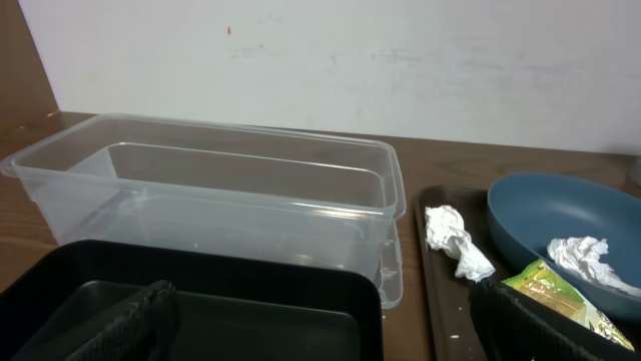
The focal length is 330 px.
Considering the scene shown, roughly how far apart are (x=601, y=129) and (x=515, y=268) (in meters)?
0.454

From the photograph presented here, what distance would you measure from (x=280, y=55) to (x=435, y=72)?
10.72 inches

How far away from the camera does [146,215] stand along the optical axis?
27.1 cm

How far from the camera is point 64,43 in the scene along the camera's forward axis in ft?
1.965

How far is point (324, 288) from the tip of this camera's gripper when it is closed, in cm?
18.7

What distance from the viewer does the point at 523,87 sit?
56.4cm

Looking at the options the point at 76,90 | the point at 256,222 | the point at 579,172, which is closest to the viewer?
the point at 256,222

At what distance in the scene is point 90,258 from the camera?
0.288 m

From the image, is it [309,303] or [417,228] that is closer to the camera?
[309,303]

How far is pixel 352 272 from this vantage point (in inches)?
10.43

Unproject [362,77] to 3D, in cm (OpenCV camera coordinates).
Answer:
(7.0, -18.5, 58.2)

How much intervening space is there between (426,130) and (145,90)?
0.550 m

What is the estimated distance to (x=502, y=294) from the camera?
0.258 feet

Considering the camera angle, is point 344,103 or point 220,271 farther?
point 344,103

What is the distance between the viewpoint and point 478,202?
1.421ft

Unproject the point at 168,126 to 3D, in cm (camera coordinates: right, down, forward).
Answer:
(-17.9, -6.3, 37.6)

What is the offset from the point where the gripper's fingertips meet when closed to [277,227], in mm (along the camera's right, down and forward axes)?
(-34, 2, 162)

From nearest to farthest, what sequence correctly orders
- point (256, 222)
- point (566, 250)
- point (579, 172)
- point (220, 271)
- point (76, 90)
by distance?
point (256, 222)
point (220, 271)
point (566, 250)
point (579, 172)
point (76, 90)

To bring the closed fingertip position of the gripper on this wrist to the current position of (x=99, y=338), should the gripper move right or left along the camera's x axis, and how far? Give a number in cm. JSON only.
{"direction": "left", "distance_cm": 4.1}

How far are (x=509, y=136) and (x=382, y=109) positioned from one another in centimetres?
24.8

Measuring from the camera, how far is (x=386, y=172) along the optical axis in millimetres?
319

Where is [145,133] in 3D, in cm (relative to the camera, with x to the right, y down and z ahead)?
(-20.9, -5.6, 38.1)

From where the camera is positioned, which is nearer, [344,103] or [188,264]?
[188,264]

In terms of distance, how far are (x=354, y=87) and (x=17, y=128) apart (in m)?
0.625

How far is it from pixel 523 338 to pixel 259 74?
0.596 m

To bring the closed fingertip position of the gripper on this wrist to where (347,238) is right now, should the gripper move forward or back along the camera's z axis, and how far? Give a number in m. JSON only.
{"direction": "forward", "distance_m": 0.159}

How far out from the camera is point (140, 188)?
248 millimetres
